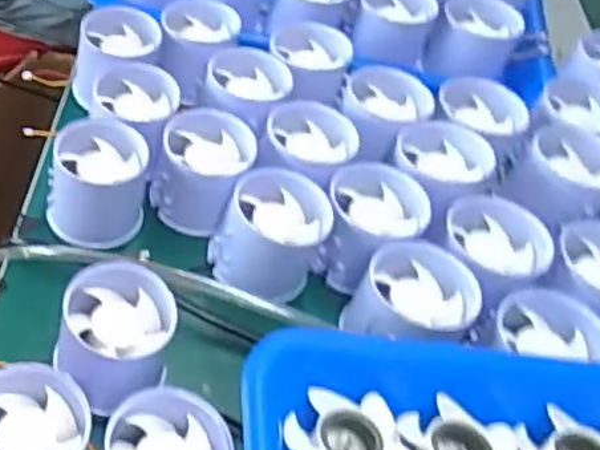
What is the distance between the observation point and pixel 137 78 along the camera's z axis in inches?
18.25

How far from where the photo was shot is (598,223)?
471 mm

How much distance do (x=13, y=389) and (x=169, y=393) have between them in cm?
6.7

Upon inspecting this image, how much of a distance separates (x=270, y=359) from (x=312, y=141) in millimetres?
194

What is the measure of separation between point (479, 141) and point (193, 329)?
0.20 meters

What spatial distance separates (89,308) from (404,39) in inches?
12.75

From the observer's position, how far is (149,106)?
1.539ft

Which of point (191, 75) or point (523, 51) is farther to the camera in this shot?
point (523, 51)

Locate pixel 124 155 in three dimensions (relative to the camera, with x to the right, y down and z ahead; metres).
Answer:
(-0.100, -0.039, 0.429)

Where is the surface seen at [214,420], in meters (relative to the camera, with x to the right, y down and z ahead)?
(-0.037, 0.080, 0.323)

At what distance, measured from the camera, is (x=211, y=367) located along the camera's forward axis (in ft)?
1.37

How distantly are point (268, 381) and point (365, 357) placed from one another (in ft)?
0.13

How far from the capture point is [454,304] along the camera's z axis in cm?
41.4

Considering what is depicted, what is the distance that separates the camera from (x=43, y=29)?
0.94 metres

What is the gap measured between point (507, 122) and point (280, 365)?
27.6 centimetres

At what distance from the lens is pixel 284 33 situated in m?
0.52

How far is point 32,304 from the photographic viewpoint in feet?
1.27

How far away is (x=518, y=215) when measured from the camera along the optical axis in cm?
45.2

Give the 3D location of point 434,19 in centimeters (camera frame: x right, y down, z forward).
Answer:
(8.7, -14.5, 57.5)
